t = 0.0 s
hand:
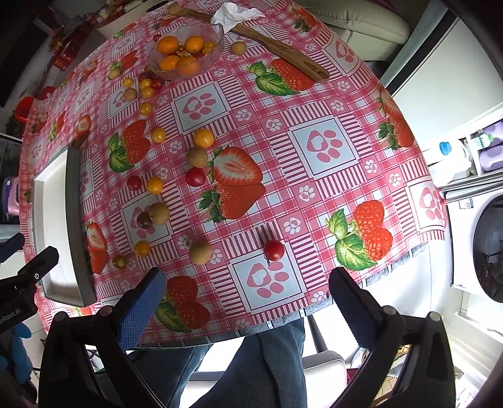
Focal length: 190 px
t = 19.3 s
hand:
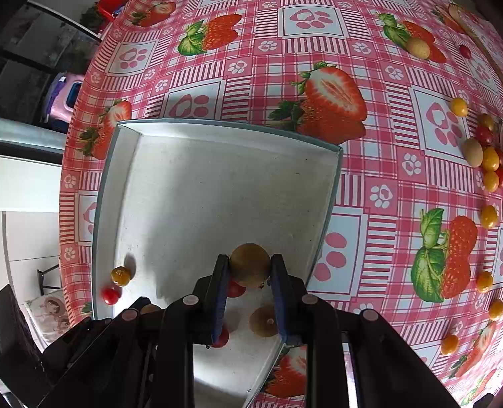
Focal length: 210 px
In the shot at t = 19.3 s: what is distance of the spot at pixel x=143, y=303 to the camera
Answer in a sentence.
It's roughly 15.8cm from the lens.
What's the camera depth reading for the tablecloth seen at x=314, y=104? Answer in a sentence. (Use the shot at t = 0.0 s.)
Its depth is about 21.8cm.
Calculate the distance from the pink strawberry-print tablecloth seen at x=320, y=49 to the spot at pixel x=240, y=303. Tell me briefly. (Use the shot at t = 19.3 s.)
24.4cm or so.
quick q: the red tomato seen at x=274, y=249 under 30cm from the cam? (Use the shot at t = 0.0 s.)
Yes.
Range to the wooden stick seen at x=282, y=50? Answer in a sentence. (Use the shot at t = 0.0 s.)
The wooden stick seen at x=282, y=50 sits about 21.6cm away.
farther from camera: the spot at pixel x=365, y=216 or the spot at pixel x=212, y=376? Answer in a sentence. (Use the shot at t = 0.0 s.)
The spot at pixel x=212, y=376 is deeper.
